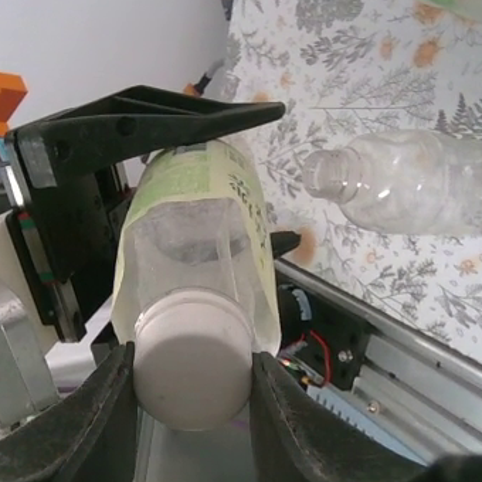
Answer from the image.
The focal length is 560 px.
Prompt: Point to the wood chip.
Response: no wood chip in view

Prompt: Quick check: the white cap wider than 0.06 meters?
Response: nope

